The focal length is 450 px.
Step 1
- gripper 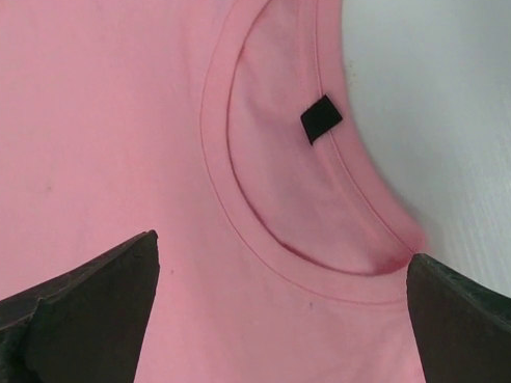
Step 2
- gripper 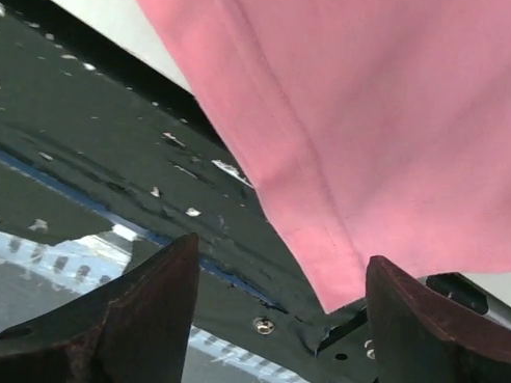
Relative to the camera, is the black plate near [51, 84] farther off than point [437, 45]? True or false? true
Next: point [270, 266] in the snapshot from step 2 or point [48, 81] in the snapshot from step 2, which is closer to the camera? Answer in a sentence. Between point [48, 81] in the snapshot from step 2 and point [270, 266] in the snapshot from step 2, the nearer to the camera turns out to be point [48, 81] in the snapshot from step 2.
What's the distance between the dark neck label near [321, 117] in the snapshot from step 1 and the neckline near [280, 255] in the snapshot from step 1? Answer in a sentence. From the dark neck label near [321, 117] in the snapshot from step 1 to the neckline near [280, 255] in the snapshot from step 1 it is 3.1 inches.
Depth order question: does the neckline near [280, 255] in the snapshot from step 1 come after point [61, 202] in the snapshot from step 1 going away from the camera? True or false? false
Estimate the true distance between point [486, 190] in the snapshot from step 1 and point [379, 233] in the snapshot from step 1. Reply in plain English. Straight-line distance, point [486, 190] in the snapshot from step 1 to point [379, 233] in the snapshot from step 1: 2.2 inches.
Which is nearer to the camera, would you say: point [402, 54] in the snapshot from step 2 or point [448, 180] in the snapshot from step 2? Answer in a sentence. From the camera's viewpoint, the closer of point [402, 54] in the snapshot from step 2 and point [448, 180] in the snapshot from step 2 is point [402, 54] in the snapshot from step 2.
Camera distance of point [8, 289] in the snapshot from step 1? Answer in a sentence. Measured from the camera, point [8, 289] in the snapshot from step 1 is 13.5 inches away.
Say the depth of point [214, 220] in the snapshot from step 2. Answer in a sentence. The range from the camera to point [214, 220] in the snapshot from step 2 is 7.4 inches.
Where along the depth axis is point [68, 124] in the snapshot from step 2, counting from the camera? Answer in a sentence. The camera is separated from point [68, 124] in the snapshot from step 2 by 6.7 inches.
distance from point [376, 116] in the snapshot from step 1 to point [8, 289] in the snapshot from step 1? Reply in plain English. Straight-line distance, point [376, 116] in the snapshot from step 1 to point [8, 289] in the snapshot from step 1: 11.6 inches.
